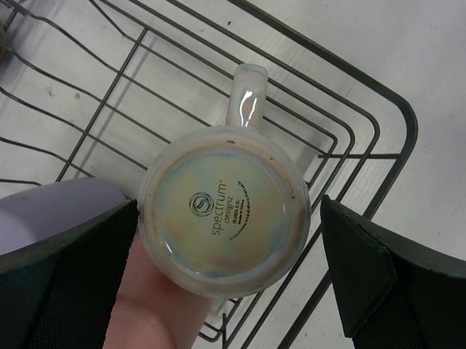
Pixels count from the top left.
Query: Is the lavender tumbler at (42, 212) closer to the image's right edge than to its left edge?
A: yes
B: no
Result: B
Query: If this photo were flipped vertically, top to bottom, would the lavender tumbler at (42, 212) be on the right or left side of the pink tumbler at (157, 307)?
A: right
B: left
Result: B
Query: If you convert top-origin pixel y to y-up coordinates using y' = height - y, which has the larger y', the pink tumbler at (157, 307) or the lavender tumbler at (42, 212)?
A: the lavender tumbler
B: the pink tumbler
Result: A
